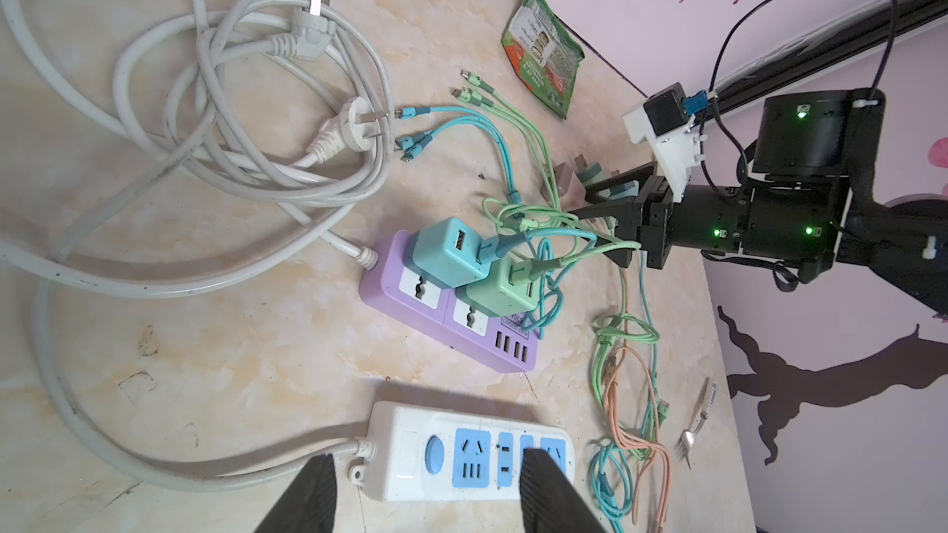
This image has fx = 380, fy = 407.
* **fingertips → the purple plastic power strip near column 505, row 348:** 22.5 centimetres
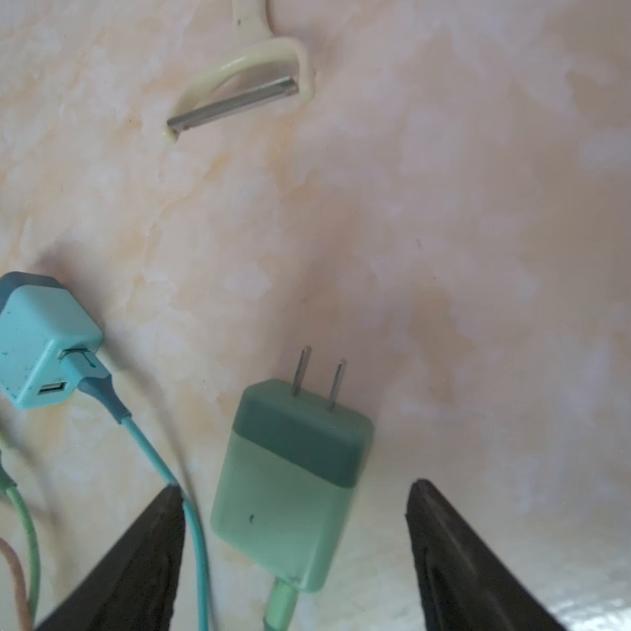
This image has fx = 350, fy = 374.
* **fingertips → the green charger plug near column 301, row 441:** 1.5 centimetres
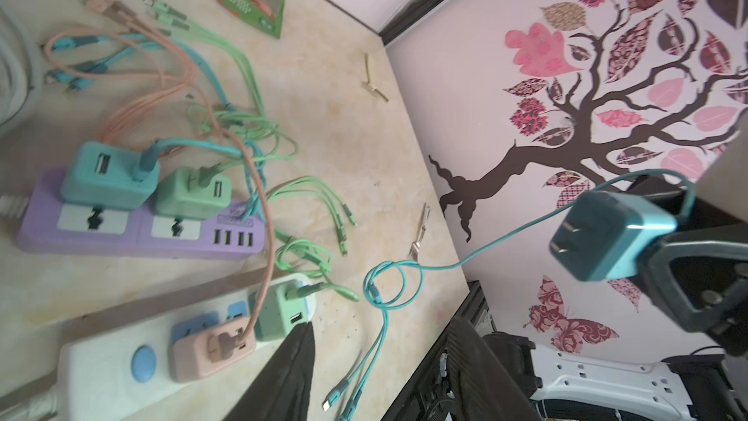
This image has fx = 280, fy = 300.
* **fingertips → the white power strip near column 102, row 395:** 20.0 centimetres
